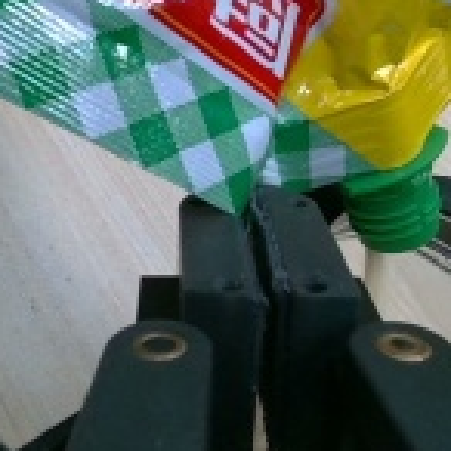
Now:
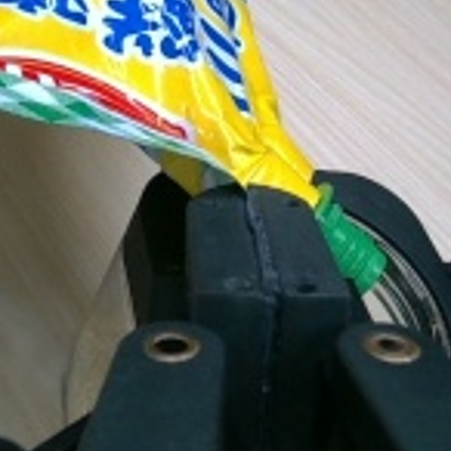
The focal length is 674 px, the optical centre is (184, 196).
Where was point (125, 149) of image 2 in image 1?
hidden
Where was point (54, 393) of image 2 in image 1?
hidden
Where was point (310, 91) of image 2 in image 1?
hidden
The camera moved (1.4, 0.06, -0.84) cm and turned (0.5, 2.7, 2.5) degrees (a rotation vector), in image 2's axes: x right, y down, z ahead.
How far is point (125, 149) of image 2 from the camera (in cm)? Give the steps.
Match in image 1: hidden, so can't triangulate
Depth by eye ~ 26.7 cm
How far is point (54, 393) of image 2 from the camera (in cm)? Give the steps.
Match in image 1: hidden, so can't triangulate
Depth by eye ~ 19.1 cm
